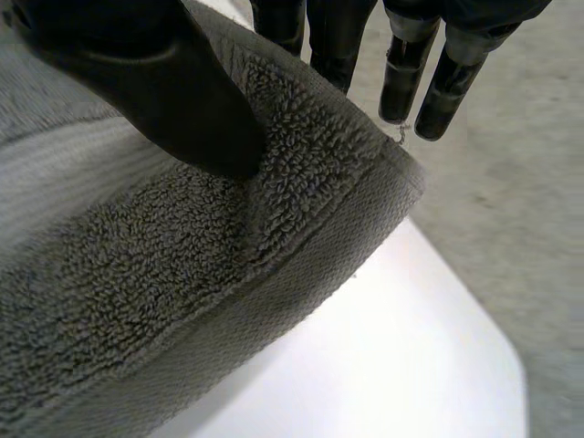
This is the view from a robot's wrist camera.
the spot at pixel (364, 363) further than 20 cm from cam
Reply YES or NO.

YES

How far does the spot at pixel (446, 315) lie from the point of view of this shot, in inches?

Close to 18.6 in.

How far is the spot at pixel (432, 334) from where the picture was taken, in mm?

Around 414 mm.

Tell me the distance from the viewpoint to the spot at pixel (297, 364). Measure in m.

Roughly 0.259 m.

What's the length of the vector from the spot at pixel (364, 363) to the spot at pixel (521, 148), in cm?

Around 41.1 cm.

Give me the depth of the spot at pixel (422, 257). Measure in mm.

That's 543 mm.

